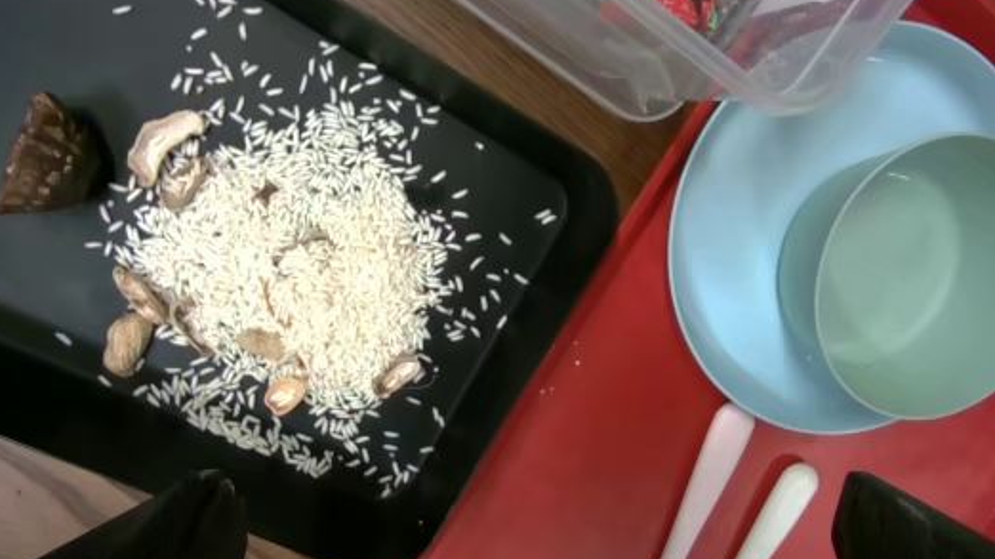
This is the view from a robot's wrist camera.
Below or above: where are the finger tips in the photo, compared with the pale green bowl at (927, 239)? In the photo, the finger tips are below the pale green bowl at (927, 239).
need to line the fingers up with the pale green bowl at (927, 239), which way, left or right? To grasp the pale green bowl, the jaws have to slide right.
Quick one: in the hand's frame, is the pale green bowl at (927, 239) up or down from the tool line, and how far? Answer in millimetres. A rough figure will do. The up/down move of the end effector in its own frame that lines it up with the pale green bowl at (927, 239) is 38 millimeters down.
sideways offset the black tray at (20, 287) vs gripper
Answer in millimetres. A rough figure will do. The lateral move that lines the hand up with the black tray is 200 millimeters to the left.
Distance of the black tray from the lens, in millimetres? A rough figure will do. The camera sees the black tray at a depth of 236 millimeters.
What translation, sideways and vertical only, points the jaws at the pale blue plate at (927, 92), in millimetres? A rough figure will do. Lining up the fingers on the pale blue plate means moving them 176 millimeters to the right and 29 millimeters up.
